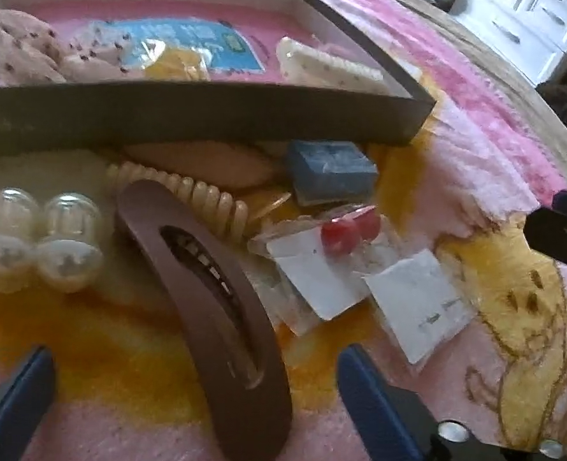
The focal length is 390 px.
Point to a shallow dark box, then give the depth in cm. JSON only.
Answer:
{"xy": [187, 118], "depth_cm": 18.5}

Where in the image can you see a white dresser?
(525,8)

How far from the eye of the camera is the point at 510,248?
24.8 cm

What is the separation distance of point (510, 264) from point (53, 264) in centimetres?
26.2

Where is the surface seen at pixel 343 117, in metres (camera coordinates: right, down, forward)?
(0.038, -0.068, 0.231)

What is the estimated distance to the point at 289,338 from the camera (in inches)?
5.53

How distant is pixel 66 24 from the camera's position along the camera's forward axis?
0.802 ft

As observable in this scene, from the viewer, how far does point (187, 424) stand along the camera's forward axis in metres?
0.107

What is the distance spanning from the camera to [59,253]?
0.111 m

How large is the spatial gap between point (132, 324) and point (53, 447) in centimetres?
5.0

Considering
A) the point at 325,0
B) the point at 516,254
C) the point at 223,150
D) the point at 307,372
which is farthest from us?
the point at 325,0

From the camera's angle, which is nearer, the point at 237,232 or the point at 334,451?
the point at 334,451

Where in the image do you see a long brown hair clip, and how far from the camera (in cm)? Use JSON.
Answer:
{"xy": [213, 314], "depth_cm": 11.2}

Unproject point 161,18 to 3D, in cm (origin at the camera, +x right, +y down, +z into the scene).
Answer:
(-9.2, -17.9, 28.3)

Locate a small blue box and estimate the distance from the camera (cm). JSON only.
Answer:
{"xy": [332, 167], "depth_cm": 18.9}

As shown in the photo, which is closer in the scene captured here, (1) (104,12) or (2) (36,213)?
(2) (36,213)

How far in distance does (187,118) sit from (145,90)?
2.9 cm

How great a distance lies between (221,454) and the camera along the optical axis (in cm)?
10.4

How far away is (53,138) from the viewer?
15.9 cm

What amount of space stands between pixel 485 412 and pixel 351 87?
198 millimetres

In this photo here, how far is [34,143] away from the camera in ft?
0.509

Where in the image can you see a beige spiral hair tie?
(187, 193)

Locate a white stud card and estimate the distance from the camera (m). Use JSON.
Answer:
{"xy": [423, 303], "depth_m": 0.159}
